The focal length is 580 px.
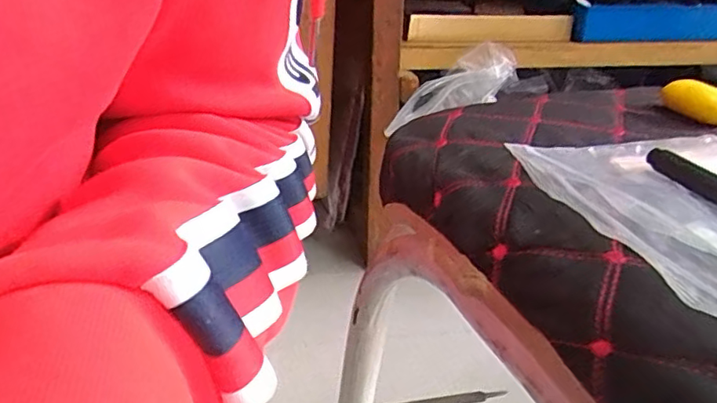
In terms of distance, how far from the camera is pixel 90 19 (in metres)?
0.14

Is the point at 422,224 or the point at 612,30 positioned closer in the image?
the point at 422,224

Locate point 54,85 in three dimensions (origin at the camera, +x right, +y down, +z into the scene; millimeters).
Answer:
(-74, -28, 138)

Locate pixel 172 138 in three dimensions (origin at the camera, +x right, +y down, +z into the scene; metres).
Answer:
(-0.071, -0.024, 0.216)

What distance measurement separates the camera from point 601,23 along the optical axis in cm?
102.5

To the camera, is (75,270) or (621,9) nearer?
(75,270)

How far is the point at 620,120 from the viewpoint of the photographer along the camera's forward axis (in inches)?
12.49

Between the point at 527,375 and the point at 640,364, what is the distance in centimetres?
5.6

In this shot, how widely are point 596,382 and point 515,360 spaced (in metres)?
0.04

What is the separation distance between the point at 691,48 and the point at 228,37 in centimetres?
113.7

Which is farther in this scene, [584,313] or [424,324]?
[424,324]

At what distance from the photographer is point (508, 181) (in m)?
0.25

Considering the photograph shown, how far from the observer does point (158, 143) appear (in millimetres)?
215

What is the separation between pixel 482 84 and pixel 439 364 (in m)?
0.41

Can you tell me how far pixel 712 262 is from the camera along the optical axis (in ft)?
0.66

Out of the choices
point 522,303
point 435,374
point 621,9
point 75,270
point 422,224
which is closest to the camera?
point 75,270

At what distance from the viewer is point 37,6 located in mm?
128

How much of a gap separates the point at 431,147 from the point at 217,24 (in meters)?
0.12

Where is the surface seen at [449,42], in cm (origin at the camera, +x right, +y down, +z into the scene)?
(14.1, -24.9, 92.1)

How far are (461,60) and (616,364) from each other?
2.492ft

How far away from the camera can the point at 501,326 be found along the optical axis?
230 millimetres

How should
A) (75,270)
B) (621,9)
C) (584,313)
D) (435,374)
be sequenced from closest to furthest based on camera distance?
1. (75,270)
2. (584,313)
3. (435,374)
4. (621,9)

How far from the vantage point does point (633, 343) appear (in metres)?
0.18
